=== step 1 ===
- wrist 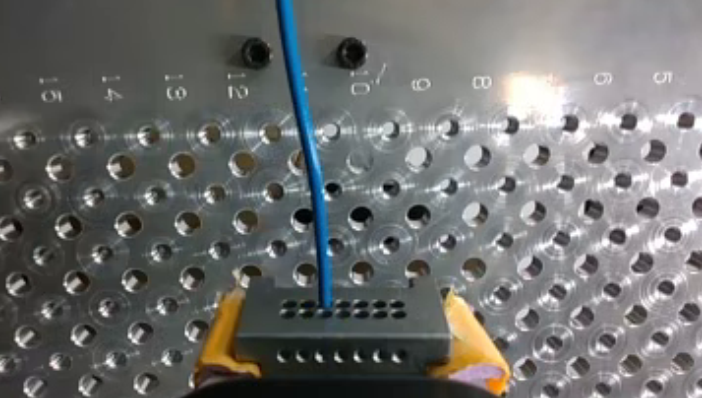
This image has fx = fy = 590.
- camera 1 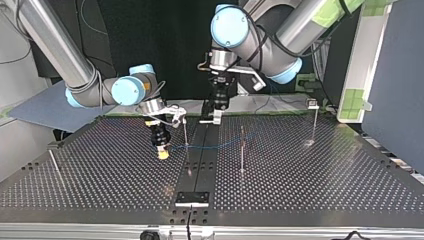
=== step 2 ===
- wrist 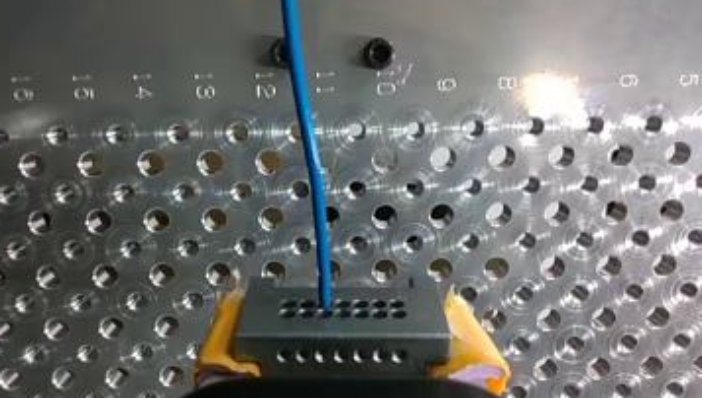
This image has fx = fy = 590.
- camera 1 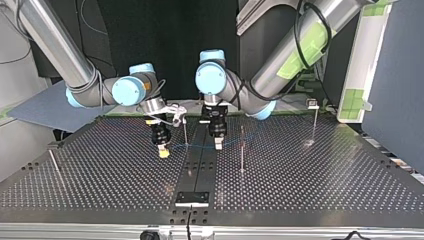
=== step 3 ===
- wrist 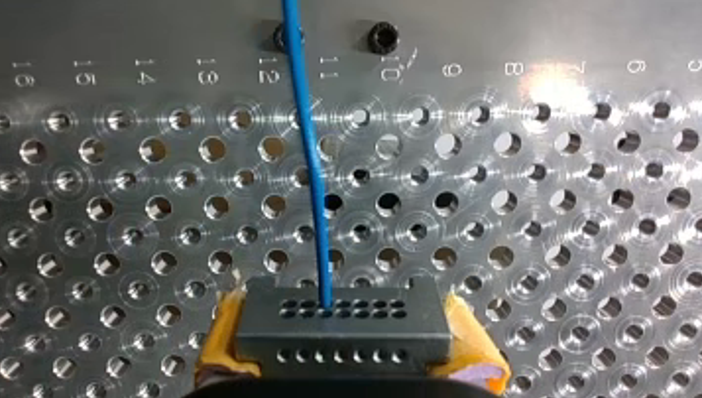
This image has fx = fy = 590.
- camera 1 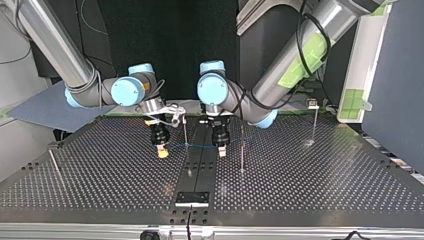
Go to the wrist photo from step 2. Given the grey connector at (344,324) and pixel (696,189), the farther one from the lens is pixel (696,189).
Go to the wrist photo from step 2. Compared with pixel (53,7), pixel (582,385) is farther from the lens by three centimetres.
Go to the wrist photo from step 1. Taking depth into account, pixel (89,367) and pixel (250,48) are thirteen centimetres apart.
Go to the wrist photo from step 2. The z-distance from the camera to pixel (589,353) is twenty-two centimetres.
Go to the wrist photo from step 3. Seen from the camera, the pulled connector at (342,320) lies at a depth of eleven centimetres.
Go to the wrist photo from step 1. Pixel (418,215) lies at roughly twenty-one centimetres from the camera.
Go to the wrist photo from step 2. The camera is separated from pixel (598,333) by twenty-two centimetres.
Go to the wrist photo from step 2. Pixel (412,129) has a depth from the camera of twenty centimetres.
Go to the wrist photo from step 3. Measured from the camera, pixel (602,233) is twenty-one centimetres away.
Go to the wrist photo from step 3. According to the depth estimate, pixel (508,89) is twenty centimetres from the camera.
